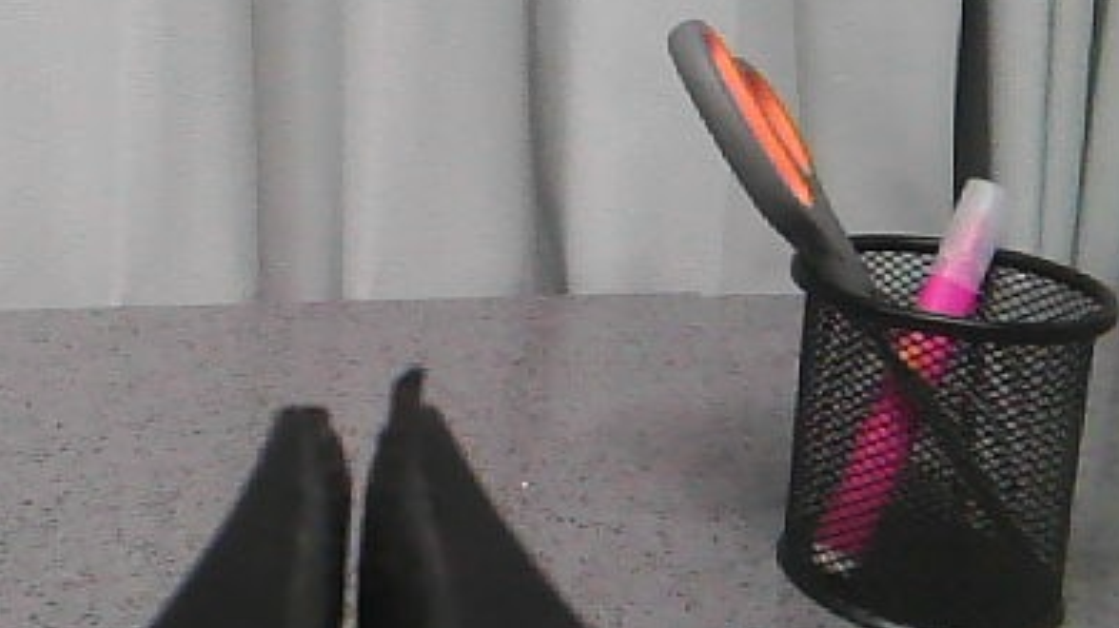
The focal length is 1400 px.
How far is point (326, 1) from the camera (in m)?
0.65
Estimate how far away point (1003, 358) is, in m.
0.38
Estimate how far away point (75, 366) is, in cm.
57.1
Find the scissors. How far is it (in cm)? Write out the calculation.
Position in the image: (749, 121)
Edge pixels: (689, 22), (852, 294)
Span in the image = sqrt((852 - 689)**2 + (294 - 22)**2) = 317 px
Real span ~ 9.2 cm
Distance = focal length * real span / span in the image = 1400 * 9.2 / 317 = 40.6 cm
